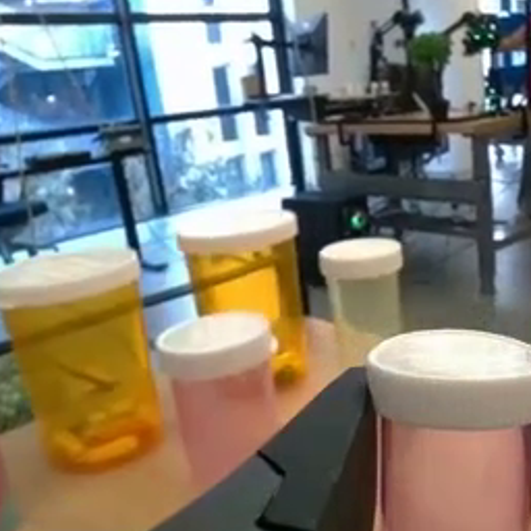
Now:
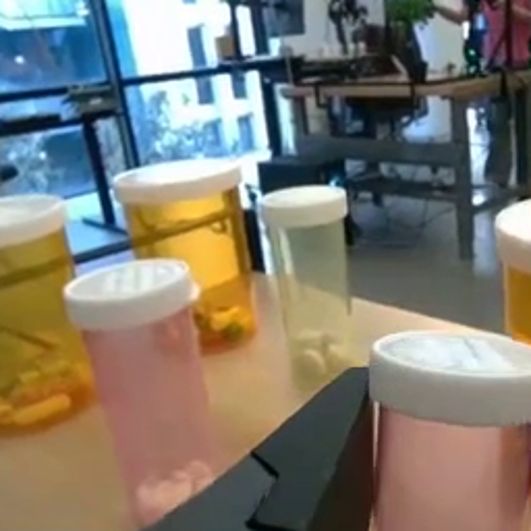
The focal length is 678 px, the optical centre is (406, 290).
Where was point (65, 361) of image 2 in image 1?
[128, 403]
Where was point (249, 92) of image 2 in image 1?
[273, 129]
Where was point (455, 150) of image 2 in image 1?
[477, 187]
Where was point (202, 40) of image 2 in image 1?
[227, 79]
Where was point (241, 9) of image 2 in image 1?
[266, 49]
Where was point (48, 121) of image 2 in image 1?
[80, 159]
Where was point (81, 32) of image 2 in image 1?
[111, 72]
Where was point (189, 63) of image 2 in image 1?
[214, 101]
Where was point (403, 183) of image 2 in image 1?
[424, 219]
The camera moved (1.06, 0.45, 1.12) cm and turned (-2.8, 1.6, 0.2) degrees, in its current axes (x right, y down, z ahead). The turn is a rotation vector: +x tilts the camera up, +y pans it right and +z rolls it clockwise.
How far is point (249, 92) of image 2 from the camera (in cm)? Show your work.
Match in image 1: (273, 129)
Lens distortion: small
Corrected for the turn = (273, 129) rotated by (2.8, -1.6, -0.2) degrees = (251, 93)
Parallax in x = 251 - 249 = 2 px, too small to triangulate
Depth by eye ≈ 429.0 cm
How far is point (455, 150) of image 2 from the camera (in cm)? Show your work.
Match in image 1: (477, 187)
Lens distortion: small
Corrected for the turn = (477, 187) rotated by (2.8, -1.6, -0.2) degrees = (458, 153)
Parallax in x = 458 - 455 = 3 px, too small to triangulate
Depth by eye ≈ 308.2 cm
